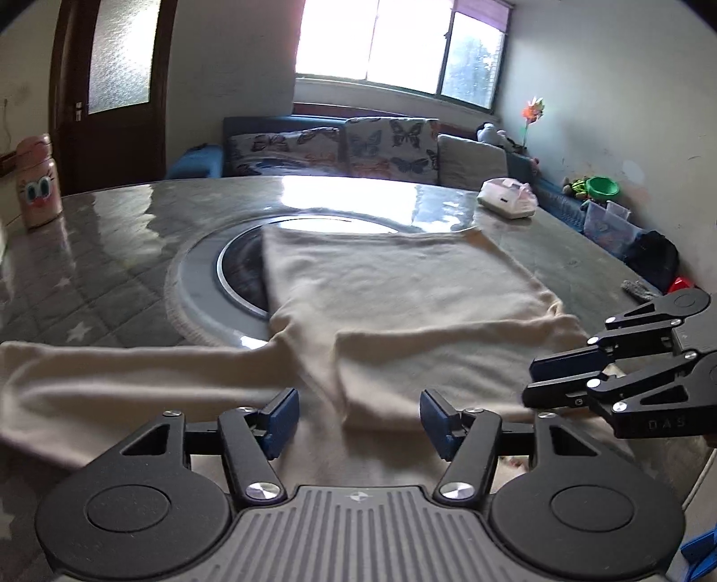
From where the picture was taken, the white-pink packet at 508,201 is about 55.3 cm away.
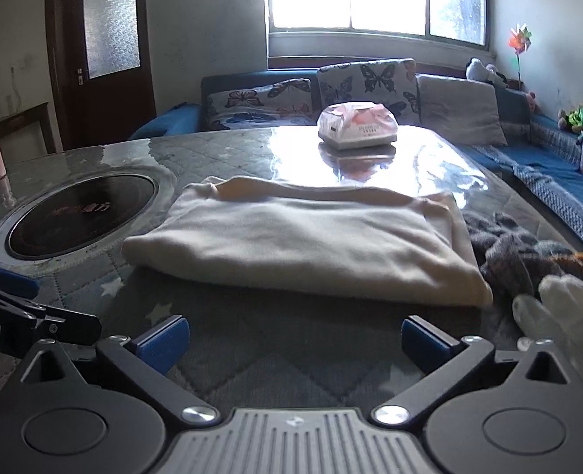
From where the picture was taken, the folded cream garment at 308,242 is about 23.6 cm away.
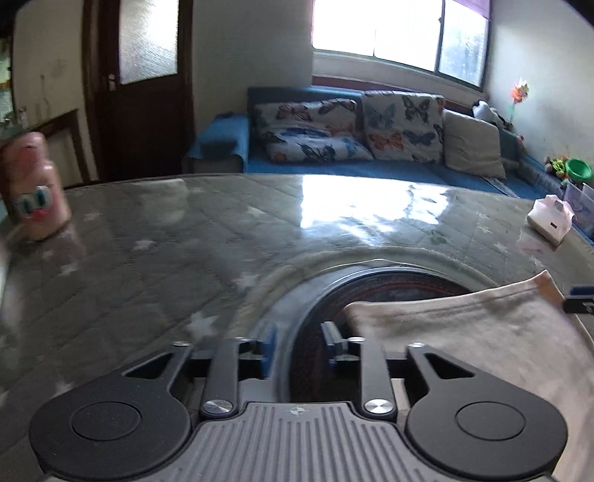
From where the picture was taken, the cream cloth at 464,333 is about 19.9 cm away.
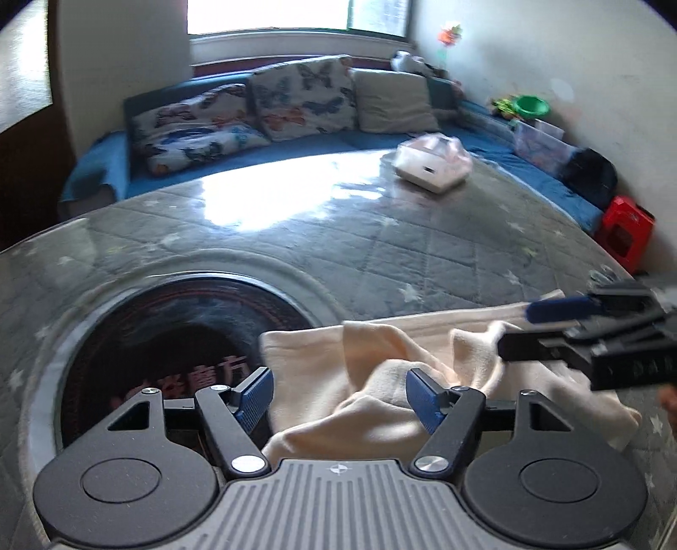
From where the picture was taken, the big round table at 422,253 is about 31.7 cm away.
